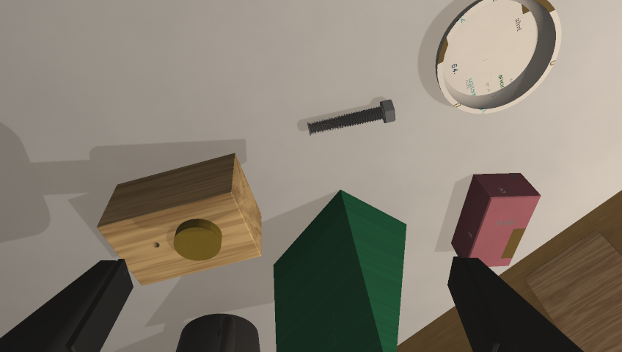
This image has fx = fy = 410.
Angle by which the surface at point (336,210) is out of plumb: 0 degrees
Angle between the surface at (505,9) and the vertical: 90 degrees
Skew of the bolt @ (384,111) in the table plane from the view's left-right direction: 11 degrees
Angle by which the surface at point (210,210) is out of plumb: 90 degrees
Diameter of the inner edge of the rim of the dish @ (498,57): 59 millimeters
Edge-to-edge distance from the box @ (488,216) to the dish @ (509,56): 52 millimeters
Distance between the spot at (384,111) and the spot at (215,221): 111 millimeters
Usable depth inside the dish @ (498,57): 11 millimeters
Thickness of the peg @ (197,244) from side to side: 25 millimeters
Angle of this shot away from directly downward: 36 degrees
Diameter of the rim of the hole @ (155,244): 4 millimeters
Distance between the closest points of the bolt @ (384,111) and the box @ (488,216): 77 millimeters
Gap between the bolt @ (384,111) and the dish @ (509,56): 26 millimeters
